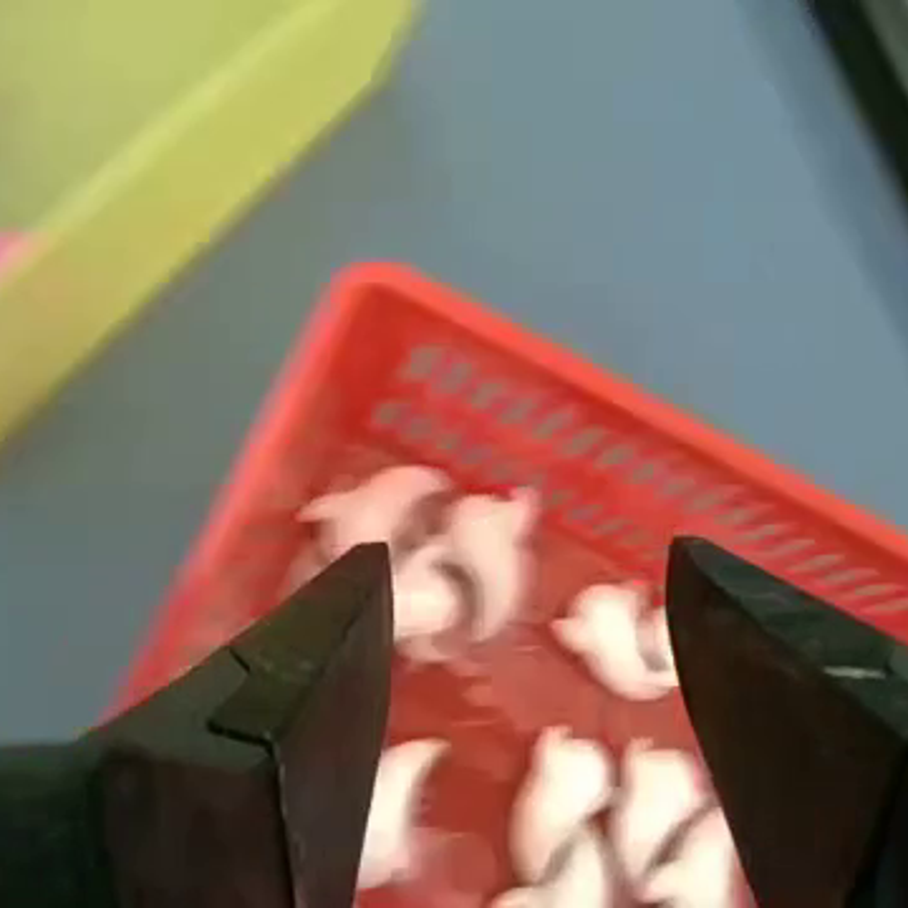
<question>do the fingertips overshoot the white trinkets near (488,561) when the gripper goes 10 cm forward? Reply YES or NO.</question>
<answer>YES.</answer>
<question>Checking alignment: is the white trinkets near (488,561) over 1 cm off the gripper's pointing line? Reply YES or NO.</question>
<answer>YES.</answer>
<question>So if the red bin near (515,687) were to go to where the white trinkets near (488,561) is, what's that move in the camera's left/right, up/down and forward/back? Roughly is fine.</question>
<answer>Left 1 cm, then up 3 cm, then back 0 cm.</answer>
